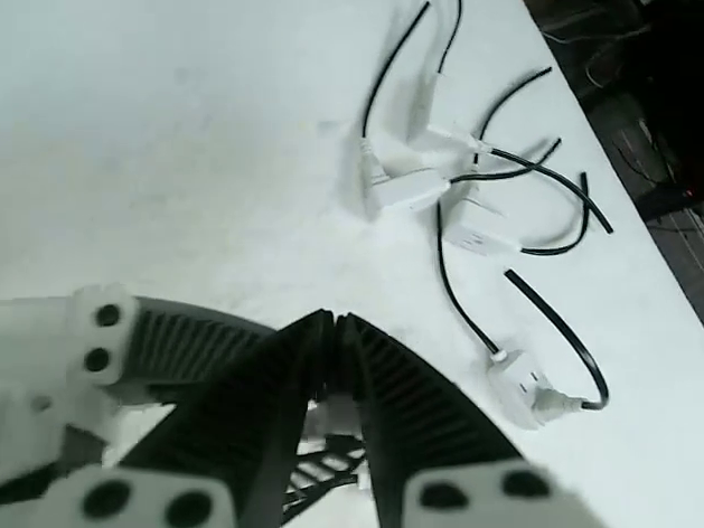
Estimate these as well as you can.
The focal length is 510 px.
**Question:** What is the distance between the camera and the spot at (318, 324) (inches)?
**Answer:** 5.2 inches.

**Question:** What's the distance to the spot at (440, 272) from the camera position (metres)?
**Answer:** 0.383 metres.

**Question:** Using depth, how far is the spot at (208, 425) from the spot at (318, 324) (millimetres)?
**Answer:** 46 millimetres.

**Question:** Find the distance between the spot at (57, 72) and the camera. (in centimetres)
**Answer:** 32.1 centimetres.

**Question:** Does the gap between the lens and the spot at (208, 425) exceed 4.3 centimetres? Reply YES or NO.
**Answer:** YES.

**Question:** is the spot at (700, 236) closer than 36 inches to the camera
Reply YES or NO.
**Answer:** NO.

